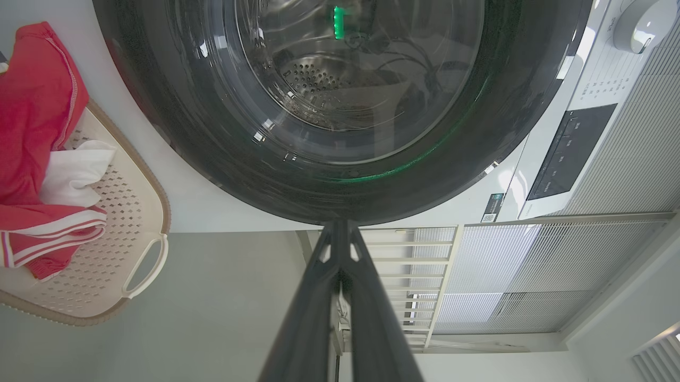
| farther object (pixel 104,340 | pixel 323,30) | Pixel 104,340. |
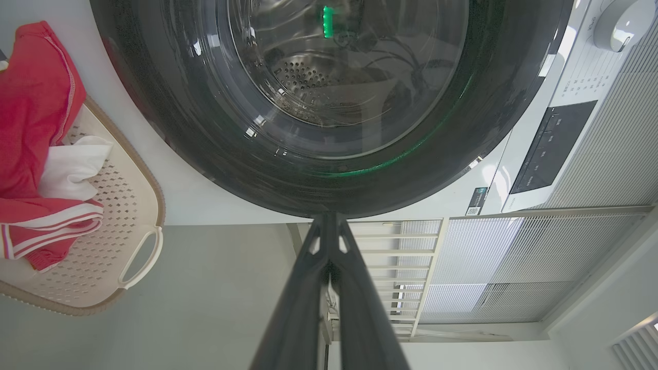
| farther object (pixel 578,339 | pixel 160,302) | Pixel 578,339. |
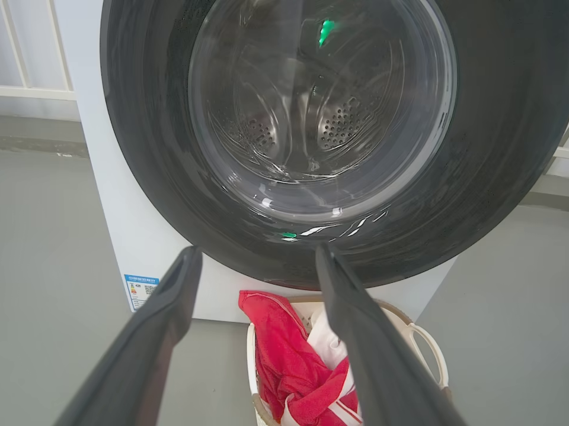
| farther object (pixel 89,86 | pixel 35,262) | Pixel 35,262. |
